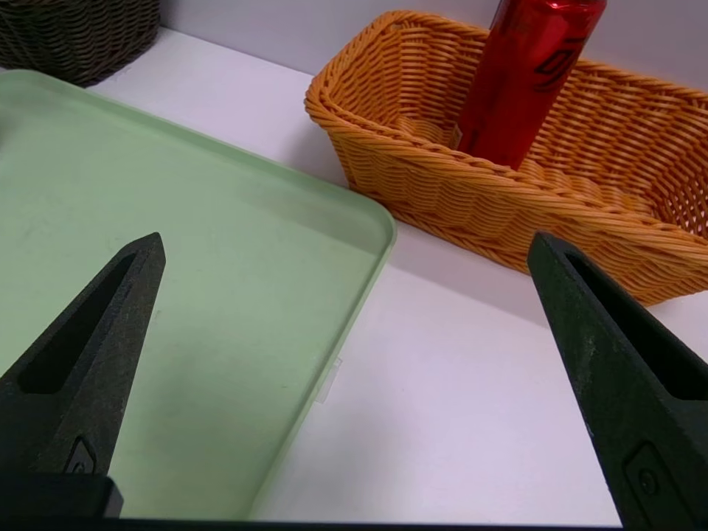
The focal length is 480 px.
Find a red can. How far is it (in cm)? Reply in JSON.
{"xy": [540, 32], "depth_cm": 27.5}
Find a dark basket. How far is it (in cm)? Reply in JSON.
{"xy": [71, 39], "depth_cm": 39.2}
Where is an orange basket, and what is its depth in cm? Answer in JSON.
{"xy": [641, 179], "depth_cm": 37.9}
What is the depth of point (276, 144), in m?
0.408
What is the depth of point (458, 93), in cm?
41.3
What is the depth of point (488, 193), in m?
0.271
